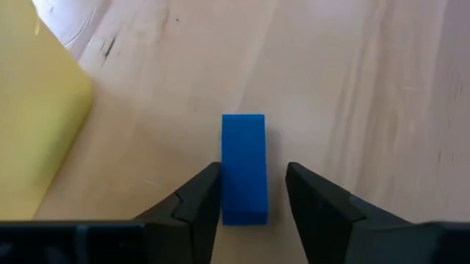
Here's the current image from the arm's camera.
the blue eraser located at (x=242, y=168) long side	4.3 cm.
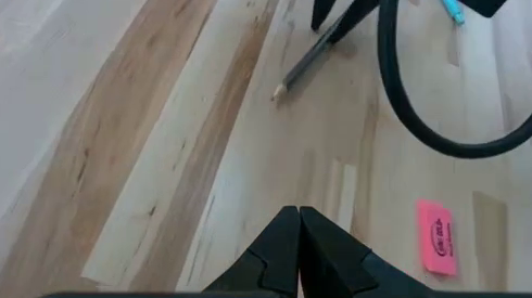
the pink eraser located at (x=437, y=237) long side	4.9 cm.
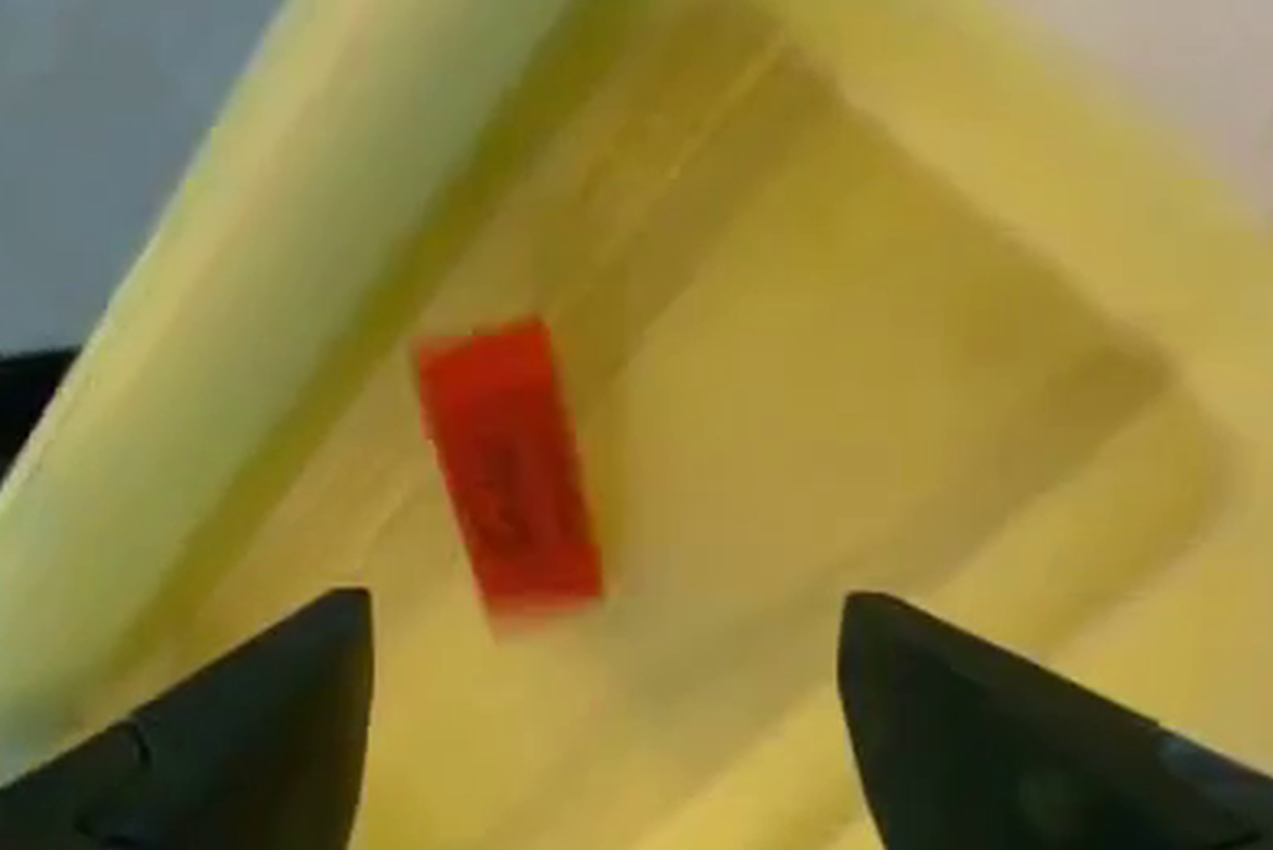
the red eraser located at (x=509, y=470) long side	4.6 cm.
